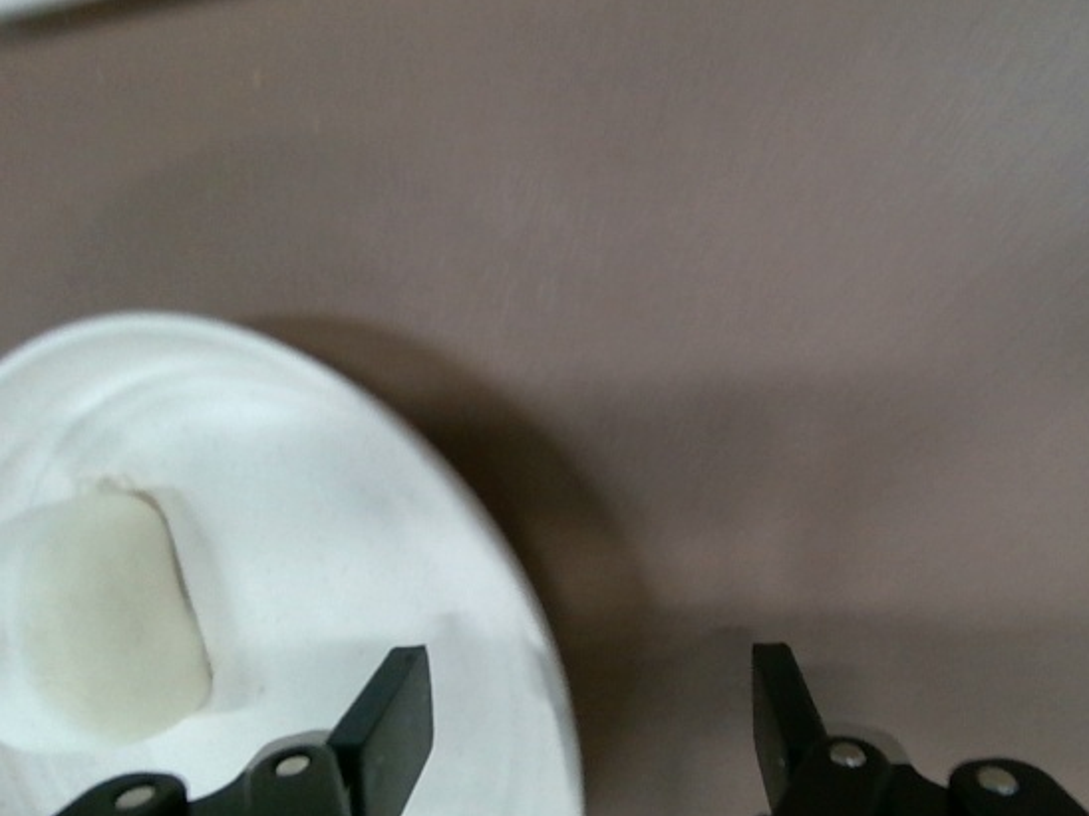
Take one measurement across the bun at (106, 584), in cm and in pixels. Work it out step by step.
True size ≈ 5.9 cm
Edges: (106, 493), (106, 745)
Size in the image = 745 − 493 = 252 px
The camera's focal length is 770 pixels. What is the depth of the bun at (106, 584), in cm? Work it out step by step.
Depth = focal length × true size ÷ size in the image = 770 × 5.9 ÷ 252 = 18.0 cm
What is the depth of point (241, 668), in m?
0.196
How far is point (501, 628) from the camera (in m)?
0.169
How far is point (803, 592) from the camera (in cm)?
16.2
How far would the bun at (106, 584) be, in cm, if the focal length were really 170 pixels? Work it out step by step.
Depth = focal length × true size ÷ size in the image = 170 × 5.9 ÷ 252 = 4.0 cm
